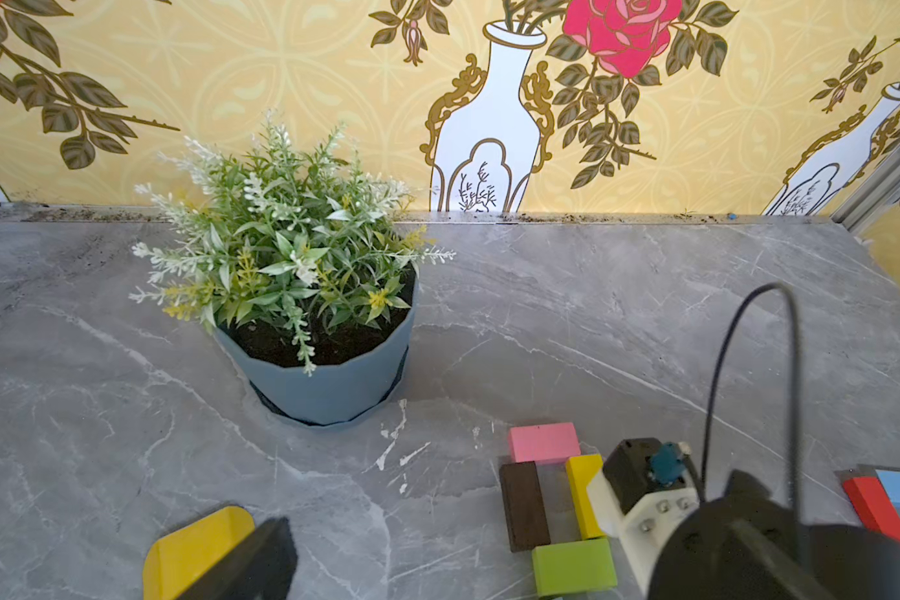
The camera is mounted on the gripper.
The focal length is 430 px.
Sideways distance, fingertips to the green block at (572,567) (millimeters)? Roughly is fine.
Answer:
right by 57
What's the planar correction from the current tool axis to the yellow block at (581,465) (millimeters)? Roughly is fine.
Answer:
right by 73, down by 201
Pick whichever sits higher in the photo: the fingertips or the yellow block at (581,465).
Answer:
the yellow block at (581,465)
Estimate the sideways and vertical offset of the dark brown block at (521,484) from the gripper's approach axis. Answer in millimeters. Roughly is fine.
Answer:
right by 20, down by 198
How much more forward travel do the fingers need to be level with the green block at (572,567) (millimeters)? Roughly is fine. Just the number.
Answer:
141
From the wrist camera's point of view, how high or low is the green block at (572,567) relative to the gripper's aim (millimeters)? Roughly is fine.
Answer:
down by 227
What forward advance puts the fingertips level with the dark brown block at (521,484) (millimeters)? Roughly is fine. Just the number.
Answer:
188
